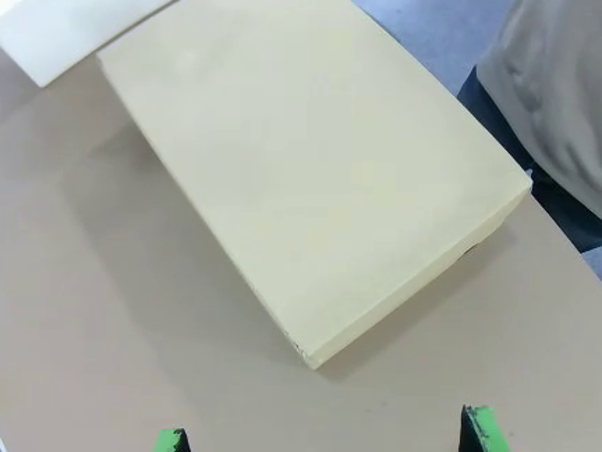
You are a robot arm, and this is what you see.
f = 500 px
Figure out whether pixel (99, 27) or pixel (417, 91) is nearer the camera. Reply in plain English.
Pixel (417, 91).
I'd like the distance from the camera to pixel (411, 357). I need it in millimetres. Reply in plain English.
Estimated at 434 millimetres.
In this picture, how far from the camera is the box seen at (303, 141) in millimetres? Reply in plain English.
It's 383 millimetres away.
